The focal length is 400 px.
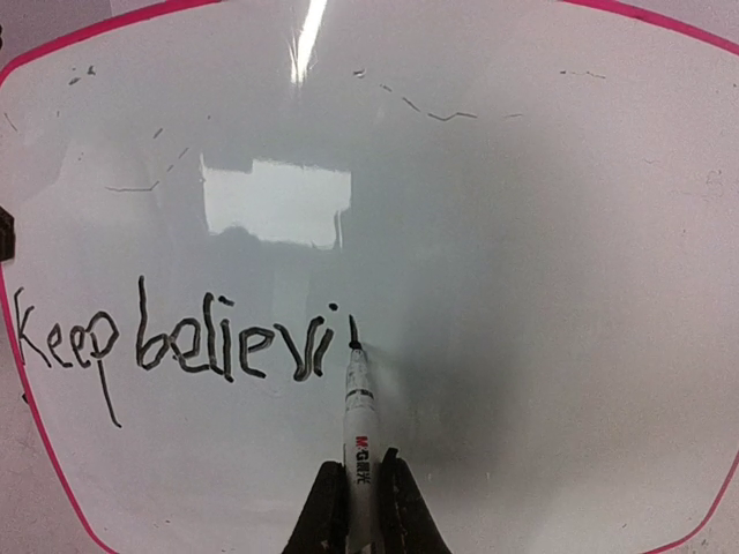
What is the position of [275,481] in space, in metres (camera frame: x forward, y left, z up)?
(0.165, 0.039, -0.094)

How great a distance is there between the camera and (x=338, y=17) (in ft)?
0.424

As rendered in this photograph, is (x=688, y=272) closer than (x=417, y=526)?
No

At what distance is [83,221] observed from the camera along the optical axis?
0.488 feet

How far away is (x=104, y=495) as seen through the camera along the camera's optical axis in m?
0.177

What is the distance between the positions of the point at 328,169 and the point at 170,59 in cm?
8.5

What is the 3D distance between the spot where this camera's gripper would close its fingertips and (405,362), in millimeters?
62

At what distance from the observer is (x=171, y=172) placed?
0.143 metres

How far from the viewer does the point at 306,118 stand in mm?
137

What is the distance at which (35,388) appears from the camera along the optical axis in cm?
16.7

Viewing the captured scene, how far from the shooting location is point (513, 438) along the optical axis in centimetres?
15.6

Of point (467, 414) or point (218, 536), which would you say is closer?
point (467, 414)

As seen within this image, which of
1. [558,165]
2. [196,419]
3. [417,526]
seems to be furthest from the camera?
[196,419]

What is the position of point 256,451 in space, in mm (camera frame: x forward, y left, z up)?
(163, 46, -77)

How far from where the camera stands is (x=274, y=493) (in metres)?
0.167

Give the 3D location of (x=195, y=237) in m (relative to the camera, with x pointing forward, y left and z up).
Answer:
(0.147, 0.064, 0.016)

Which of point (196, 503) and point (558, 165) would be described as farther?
point (196, 503)

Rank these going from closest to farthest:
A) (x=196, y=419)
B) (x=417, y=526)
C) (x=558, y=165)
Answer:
(x=417, y=526) → (x=558, y=165) → (x=196, y=419)

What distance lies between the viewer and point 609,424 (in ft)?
0.503

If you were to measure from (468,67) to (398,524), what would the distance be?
0.144 m

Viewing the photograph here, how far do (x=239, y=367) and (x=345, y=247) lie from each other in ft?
0.216

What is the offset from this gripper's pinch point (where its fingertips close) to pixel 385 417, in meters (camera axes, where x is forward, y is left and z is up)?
(0.061, -0.008, -0.005)

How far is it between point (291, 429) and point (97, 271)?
0.111 metres

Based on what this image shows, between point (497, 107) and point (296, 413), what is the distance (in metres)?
0.144

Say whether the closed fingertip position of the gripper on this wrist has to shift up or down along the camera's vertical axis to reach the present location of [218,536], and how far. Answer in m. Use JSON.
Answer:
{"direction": "down", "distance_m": 0.089}

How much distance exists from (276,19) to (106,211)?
107 mm

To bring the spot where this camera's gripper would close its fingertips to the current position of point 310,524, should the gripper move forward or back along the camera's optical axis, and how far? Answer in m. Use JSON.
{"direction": "back", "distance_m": 0.029}
